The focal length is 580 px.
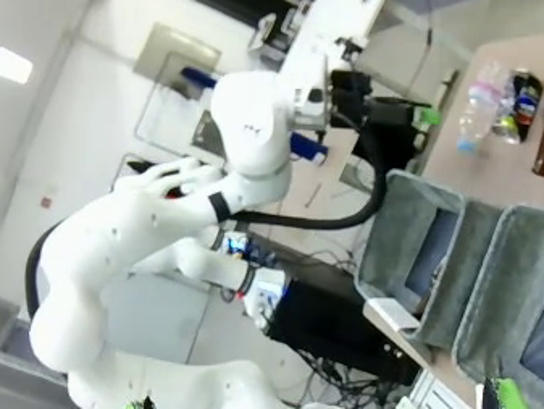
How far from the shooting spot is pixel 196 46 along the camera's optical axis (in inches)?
215.07

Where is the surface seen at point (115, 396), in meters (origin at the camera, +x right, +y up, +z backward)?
(-0.242, -0.288, -0.846)

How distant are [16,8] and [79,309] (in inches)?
132.73

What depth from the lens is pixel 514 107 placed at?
871 millimetres

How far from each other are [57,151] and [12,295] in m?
1.401

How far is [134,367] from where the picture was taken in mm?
865

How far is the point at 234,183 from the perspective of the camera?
909mm

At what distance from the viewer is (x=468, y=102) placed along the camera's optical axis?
98.3 cm

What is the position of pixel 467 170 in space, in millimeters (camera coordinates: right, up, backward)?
(342, 64, -1000)

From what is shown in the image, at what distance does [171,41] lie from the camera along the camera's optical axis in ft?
17.781

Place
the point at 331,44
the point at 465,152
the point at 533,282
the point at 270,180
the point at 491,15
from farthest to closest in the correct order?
the point at 491,15
the point at 331,44
the point at 465,152
the point at 270,180
the point at 533,282

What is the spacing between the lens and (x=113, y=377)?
84.5 centimetres

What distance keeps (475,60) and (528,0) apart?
1.946 meters

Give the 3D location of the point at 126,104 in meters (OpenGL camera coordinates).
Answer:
(-1.353, 0.946, -5.365)

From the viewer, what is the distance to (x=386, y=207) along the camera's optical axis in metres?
1.031

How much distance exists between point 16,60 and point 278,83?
3.655m

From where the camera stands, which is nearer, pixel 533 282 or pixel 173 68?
pixel 533 282

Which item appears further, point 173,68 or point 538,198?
point 173,68

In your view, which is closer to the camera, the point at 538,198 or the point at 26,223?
the point at 538,198

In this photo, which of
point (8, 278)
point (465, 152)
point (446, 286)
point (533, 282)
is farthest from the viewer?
point (8, 278)

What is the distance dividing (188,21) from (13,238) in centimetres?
259.9

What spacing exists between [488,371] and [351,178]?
145.2 centimetres

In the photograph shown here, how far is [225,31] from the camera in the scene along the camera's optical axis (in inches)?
217.97
